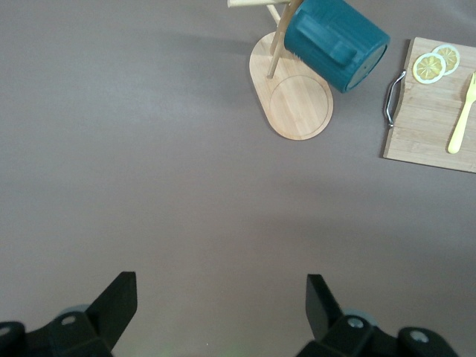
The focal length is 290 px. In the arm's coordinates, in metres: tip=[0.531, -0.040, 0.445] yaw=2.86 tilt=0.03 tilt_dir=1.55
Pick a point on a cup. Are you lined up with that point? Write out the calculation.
Cup: at (337, 41)
Spot straight below the gripper: (234, 186)
Gap right in the image ~ 0.119 m
Gap up in the image ~ 0.190 m
Image right, in the arm's axes = (cos(yaw), sin(yaw)) = (cos(2.86), sin(2.86)) = (-0.961, 0.278)
Image up, in the arm's axes = (-sin(yaw), cos(yaw)) = (-0.278, -0.961)
Move = gap right * image right + gap up * image up = 0.119 * (-0.961, 0.278) + 0.190 * (-0.278, -0.961) = (-0.167, -0.150) m
Goal = tip + move = (0.531, -0.040) + (-0.167, -0.150) = (0.364, -0.190) m
Length of the move = sqrt((-0.167)**2 + (-0.150)**2) = 0.224 m
Lined up (within 0.02 m)? 0.224 >= 0.02, so no
